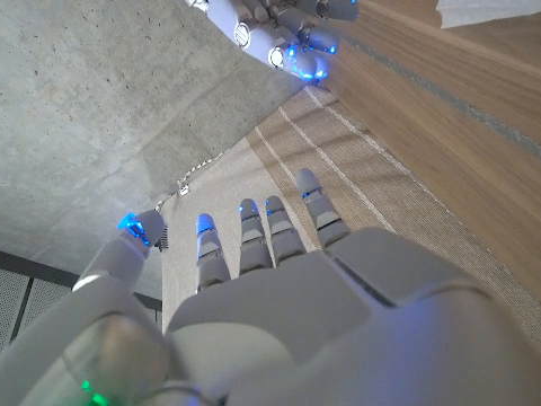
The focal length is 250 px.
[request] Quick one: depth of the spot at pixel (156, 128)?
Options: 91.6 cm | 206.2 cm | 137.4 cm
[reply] 91.6 cm
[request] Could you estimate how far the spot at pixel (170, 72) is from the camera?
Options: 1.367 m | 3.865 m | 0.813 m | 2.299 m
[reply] 0.813 m
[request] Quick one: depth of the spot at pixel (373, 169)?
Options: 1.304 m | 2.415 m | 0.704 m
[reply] 0.704 m
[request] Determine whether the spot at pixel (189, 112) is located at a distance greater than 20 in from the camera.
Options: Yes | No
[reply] Yes
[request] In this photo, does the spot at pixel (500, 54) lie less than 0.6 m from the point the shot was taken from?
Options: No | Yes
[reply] Yes
